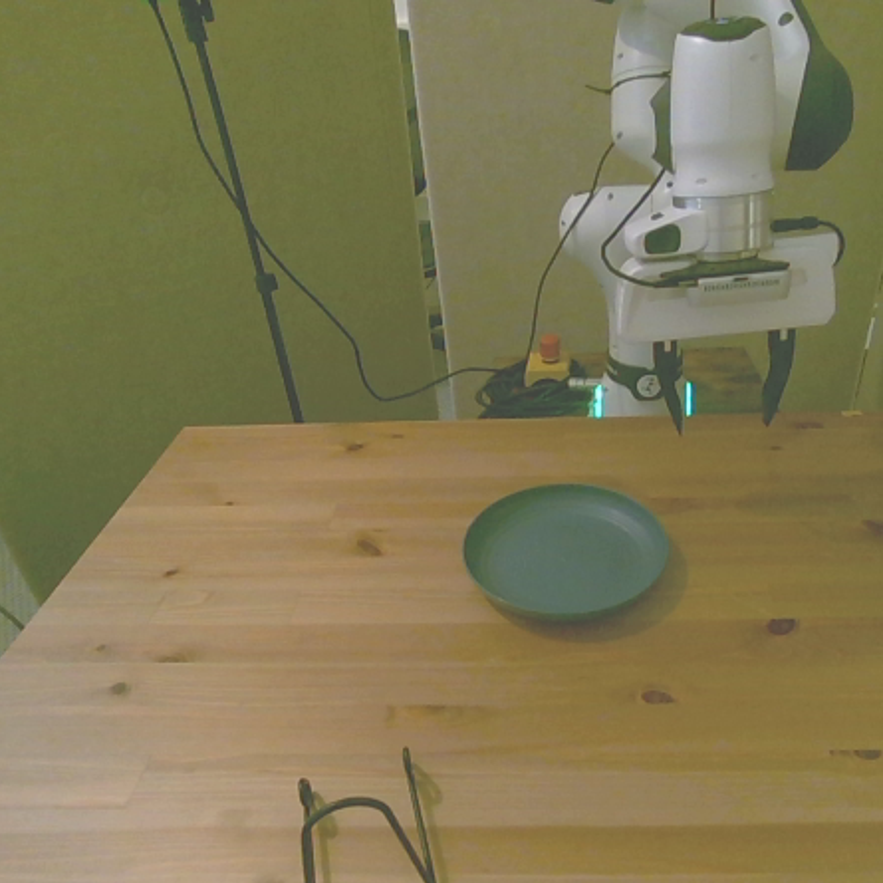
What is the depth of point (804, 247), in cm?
67.1
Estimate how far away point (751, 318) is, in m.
0.70
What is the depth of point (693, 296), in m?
0.69
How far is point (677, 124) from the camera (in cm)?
63.1
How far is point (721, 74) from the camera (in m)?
0.59
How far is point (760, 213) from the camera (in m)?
0.64
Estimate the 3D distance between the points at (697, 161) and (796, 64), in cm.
15.2
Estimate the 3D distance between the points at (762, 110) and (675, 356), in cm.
21.6
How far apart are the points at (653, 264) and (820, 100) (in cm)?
20.3
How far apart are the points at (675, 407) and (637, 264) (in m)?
0.15
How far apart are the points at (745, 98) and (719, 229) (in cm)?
9.8
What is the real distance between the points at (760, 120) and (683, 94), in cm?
6.5
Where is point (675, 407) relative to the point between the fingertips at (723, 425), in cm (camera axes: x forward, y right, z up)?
-1.9, -5.1, 1.6
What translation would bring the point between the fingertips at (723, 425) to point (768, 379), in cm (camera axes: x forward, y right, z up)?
-3.3, 3.5, 4.1
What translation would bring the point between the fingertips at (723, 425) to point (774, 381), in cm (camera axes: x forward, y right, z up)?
-3.2, 4.1, 3.9
